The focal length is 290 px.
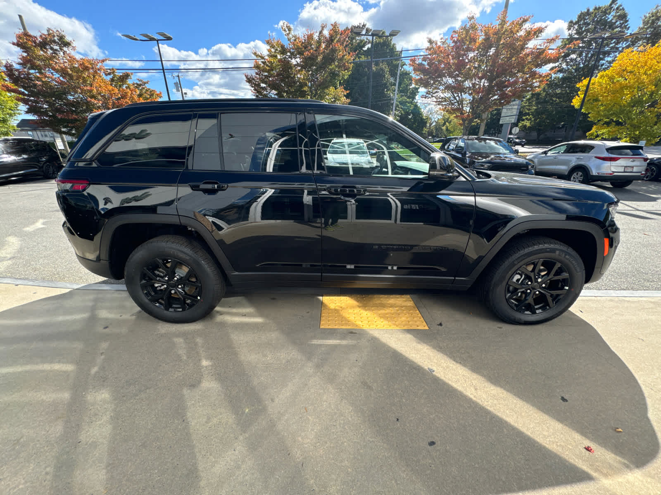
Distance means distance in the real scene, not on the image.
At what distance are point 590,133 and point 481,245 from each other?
18.7m

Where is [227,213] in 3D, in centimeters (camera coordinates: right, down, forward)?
(-81, -27, 229)

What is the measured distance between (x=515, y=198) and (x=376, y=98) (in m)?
44.9

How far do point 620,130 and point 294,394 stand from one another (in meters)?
18.1

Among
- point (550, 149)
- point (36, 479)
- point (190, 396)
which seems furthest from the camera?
point (550, 149)

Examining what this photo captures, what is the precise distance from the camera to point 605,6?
1581 inches

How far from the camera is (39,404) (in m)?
1.81

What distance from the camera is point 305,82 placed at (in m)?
15.1

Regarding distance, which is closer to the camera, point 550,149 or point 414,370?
point 414,370

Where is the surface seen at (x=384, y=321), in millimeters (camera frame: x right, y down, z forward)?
(504, 693, 2719)

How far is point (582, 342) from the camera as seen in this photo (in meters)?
2.45

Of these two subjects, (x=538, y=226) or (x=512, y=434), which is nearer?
(x=512, y=434)

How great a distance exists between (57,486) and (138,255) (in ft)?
5.01

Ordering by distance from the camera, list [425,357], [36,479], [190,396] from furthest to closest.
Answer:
1. [425,357]
2. [190,396]
3. [36,479]

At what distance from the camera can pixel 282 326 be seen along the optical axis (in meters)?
2.62

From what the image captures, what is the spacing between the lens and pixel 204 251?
2475 mm

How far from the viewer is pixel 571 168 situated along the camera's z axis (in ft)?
31.4

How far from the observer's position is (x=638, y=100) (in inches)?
467

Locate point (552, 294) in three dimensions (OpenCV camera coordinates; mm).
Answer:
(1948, 416, 2559)

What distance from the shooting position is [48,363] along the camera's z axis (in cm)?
215

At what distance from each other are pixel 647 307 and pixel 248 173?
13.3 feet

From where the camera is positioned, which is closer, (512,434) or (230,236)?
(512,434)

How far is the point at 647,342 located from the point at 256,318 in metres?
3.36
